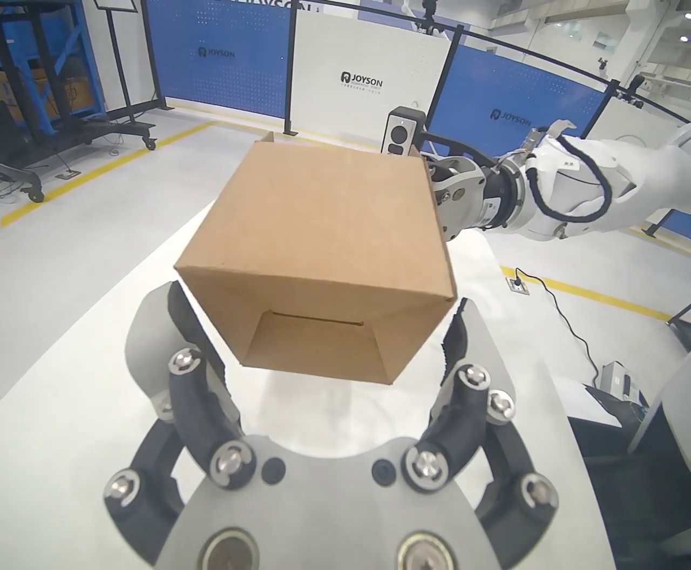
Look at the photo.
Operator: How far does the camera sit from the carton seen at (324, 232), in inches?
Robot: About 3.4 in.
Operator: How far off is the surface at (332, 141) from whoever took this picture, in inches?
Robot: Around 110.5 in.
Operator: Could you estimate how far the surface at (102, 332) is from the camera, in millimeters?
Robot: 269 mm.
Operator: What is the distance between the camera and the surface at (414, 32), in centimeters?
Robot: 205.5 cm, roughly.
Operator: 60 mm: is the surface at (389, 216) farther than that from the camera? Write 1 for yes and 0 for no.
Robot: 1
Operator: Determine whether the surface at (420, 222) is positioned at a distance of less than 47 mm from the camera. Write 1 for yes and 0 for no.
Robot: 0
